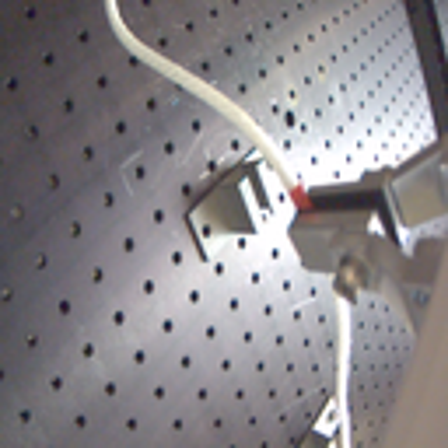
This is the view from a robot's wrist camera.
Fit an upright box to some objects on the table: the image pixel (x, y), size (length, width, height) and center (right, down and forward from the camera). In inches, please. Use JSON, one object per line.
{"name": "metal bracket", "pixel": [236, 208], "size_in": [2.7, 1.5, 1.1], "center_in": [0.4, -0.4, 10.1]}

